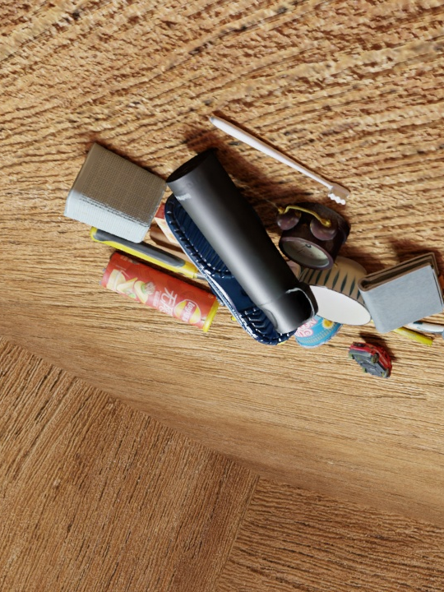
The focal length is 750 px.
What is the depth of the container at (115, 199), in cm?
103.1
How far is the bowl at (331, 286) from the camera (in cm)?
104.9
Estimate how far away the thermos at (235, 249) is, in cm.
92.8
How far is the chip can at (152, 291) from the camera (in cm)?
138.6
